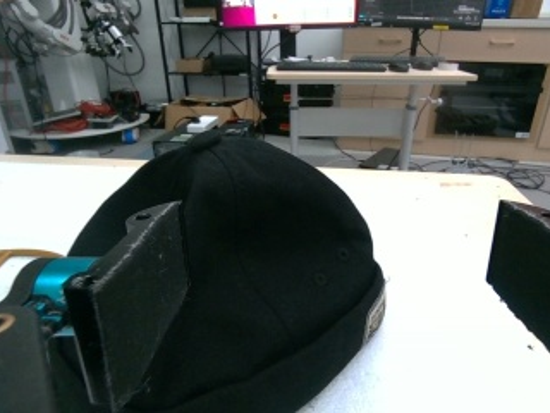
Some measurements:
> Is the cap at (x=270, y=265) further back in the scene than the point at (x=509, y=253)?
Yes.
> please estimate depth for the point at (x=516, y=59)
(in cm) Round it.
Approximately 221 cm.
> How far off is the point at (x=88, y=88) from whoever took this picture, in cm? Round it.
Approximately 293 cm.
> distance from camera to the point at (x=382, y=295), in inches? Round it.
Approximately 8 in.
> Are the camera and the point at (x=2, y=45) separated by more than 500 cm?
No.
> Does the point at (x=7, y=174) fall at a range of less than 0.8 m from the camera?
Yes.
